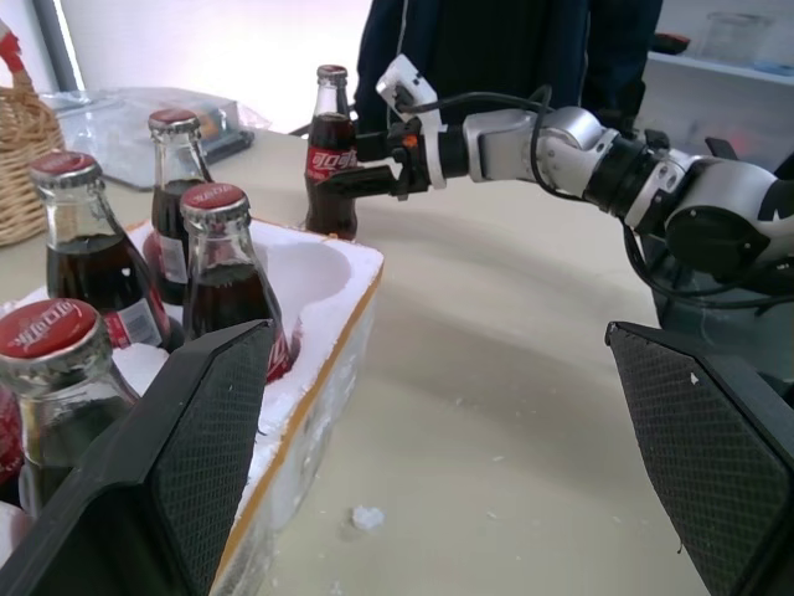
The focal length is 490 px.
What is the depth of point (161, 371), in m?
0.072
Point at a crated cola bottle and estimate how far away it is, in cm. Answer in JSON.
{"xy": [230, 292], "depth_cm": 22.6}
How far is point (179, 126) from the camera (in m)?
0.286
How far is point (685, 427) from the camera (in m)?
0.076
